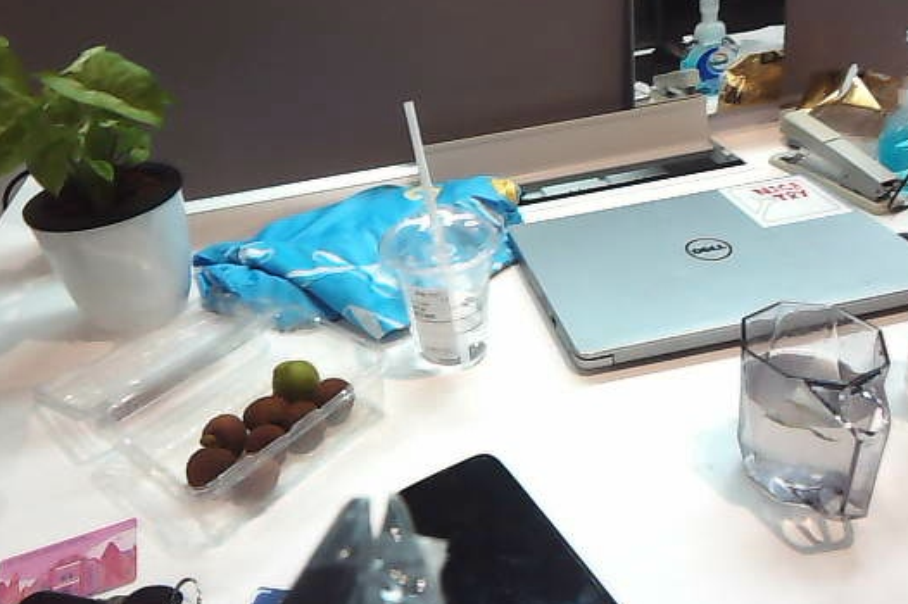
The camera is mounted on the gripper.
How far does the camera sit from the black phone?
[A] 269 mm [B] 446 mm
B
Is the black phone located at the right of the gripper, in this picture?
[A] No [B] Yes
B
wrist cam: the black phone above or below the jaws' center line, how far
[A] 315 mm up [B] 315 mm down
B
